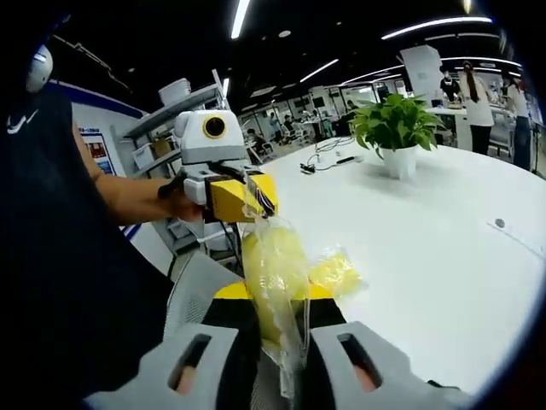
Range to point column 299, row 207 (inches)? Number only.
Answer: 27.0
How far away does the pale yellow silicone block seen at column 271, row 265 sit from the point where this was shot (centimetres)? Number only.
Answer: 9.0
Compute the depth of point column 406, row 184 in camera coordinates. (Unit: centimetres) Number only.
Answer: 54.6
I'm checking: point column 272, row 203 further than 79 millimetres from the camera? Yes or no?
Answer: yes
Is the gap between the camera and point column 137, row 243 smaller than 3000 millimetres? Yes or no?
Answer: yes
